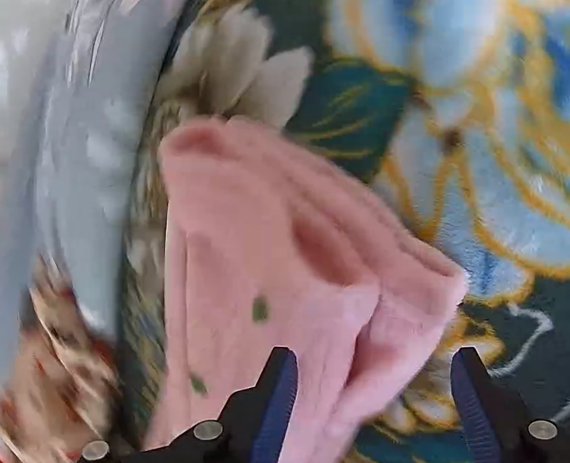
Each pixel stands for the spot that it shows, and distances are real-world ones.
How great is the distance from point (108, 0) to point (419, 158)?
34.4cm

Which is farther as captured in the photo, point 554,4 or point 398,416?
point 398,416

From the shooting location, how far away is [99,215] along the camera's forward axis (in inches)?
13.87

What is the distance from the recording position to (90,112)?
1.031 feet

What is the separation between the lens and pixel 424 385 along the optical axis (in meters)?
0.14

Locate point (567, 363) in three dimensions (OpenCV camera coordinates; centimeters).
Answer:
(8.9, 4.3, 9.5)

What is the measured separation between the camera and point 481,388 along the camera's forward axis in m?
0.08

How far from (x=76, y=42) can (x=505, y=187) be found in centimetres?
48.5

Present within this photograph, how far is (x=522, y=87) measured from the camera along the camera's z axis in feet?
0.34

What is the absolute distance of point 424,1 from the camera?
0.13 meters

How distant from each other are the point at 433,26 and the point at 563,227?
0.297 feet

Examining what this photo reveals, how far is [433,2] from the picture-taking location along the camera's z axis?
0.416ft

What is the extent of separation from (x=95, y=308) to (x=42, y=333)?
0.378 feet

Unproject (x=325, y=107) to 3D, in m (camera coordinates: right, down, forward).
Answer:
(0.017, -0.057, 0.170)

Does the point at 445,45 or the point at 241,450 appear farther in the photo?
the point at 445,45

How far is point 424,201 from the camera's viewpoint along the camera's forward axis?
134mm

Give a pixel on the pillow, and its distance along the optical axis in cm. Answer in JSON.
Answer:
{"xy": [108, 89], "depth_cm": 30.6}

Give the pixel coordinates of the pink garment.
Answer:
(272, 278)
